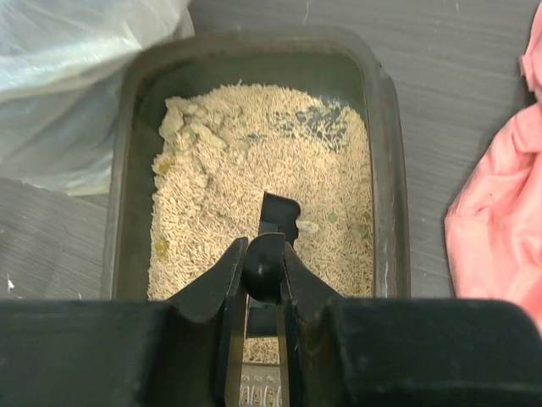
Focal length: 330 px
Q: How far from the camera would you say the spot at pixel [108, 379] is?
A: 3.0 centimeters.
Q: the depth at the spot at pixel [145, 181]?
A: 33.0 centimeters.
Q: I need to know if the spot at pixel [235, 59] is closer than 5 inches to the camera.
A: No.
